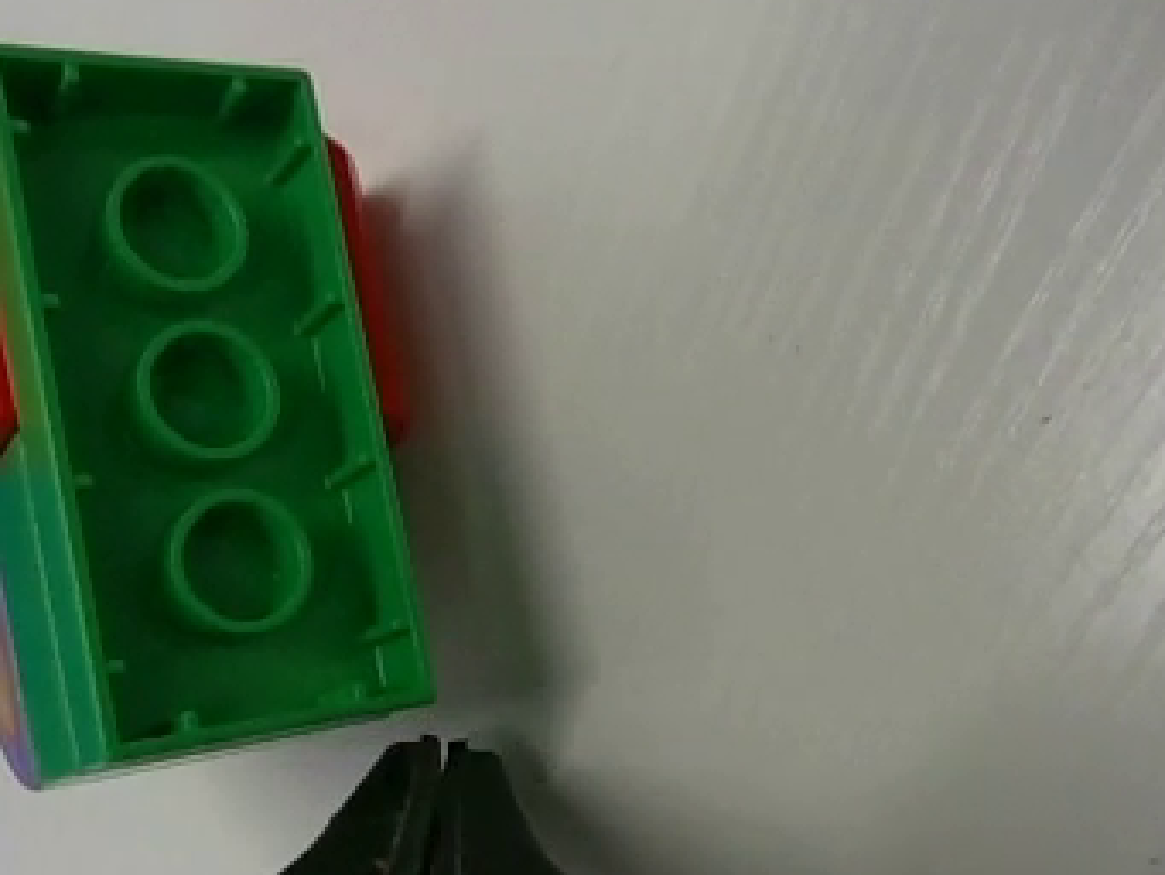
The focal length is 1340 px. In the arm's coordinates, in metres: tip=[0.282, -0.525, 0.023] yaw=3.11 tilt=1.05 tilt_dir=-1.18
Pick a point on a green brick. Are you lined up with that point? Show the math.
Green brick: at (206, 572)
Going straight down, the gripper lands at: (444, 773)
Offset right in the picture ≈ -0.001 m
Offset up in the picture ≈ 0.021 m
Picture right, in the arm's axes = (cos(yaw), sin(yaw)) = (cos(3.11), sin(3.11)) = (-1.000, 0.032)
Picture up, in the arm's axes = (-sin(yaw), cos(yaw)) = (-0.032, -1.000)
Move = offset right × picture right + offset up × picture up = -0.001 × (-1.000, 0.032) + 0.021 × (-0.032, -1.000) = (0.000, -0.021) m
Goal = tip + move = (0.282, -0.525) + (0.000, -0.021) = (0.282, -0.546) m
Distance to move = √(0.000² + (-0.021)²) = 0.021 m
Lined up (within 0.02 m)? 0.021 ≥ 0.02, so no
